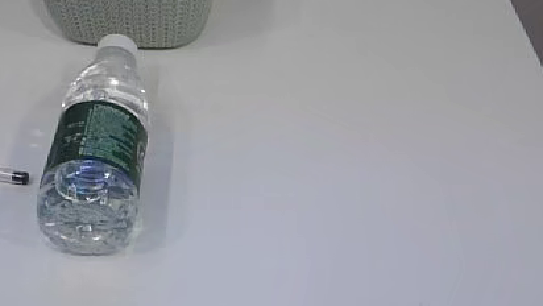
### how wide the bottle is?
5.7 centimeters

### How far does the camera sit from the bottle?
37.3 centimeters

